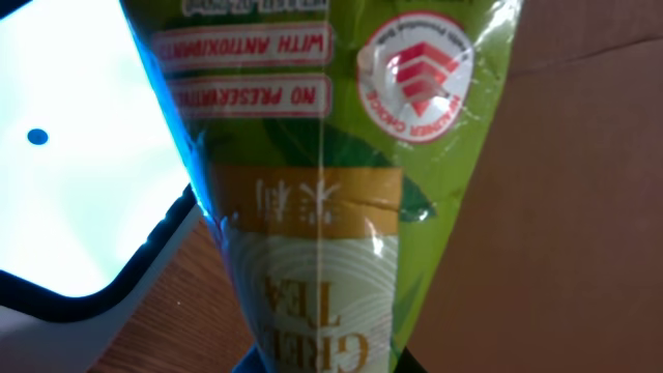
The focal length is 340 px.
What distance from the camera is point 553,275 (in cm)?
30.1

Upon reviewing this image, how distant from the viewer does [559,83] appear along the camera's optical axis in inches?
6.88

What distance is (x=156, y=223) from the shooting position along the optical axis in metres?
0.11

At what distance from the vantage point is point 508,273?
310 millimetres

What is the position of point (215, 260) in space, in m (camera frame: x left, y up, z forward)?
(0.075, -0.050, 0.224)

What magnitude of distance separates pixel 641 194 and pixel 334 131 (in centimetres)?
26.7

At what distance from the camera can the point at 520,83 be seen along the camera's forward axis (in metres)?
0.18

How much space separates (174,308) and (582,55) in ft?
0.83

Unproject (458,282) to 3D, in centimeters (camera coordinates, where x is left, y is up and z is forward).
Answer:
(-13.0, -9.7, 33.4)

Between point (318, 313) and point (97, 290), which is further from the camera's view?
point (97, 290)

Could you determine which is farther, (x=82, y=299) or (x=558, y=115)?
(x=558, y=115)

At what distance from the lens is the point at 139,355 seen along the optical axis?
0.546 ft

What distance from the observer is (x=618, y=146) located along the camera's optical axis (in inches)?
7.73

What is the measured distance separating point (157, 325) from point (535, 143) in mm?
242

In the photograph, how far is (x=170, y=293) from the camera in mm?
188

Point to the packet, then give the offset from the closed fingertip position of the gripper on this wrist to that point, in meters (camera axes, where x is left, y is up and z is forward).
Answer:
(332, 197), offset (-0.001, 0.033, -0.043)

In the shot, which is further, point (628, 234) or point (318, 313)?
point (628, 234)

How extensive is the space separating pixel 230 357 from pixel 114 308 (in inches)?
5.95

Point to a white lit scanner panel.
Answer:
(71, 155)
